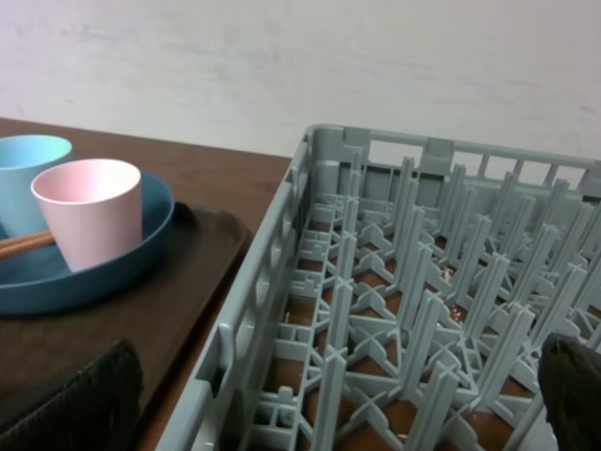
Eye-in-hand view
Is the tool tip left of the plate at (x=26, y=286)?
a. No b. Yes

a

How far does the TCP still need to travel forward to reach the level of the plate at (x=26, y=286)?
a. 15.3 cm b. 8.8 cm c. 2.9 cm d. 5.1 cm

a

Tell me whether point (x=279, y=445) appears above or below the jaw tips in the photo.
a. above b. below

b

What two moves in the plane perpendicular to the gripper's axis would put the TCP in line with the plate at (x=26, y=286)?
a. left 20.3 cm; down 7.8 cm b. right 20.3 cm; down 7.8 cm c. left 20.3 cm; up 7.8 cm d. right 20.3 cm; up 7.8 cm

a

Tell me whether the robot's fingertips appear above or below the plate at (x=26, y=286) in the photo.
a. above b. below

b

